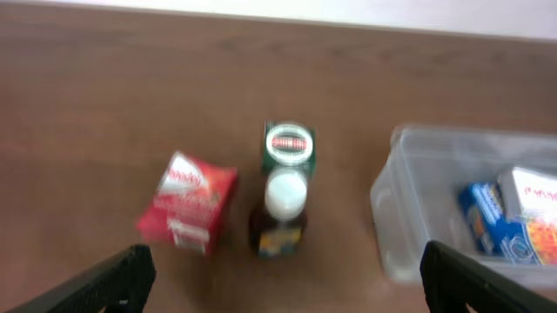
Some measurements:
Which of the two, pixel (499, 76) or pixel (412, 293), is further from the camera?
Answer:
pixel (499, 76)
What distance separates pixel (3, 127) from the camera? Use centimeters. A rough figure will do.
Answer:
34cm
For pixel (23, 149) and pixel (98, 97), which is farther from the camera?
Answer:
pixel (98, 97)
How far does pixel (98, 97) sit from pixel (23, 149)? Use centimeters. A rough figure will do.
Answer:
11cm
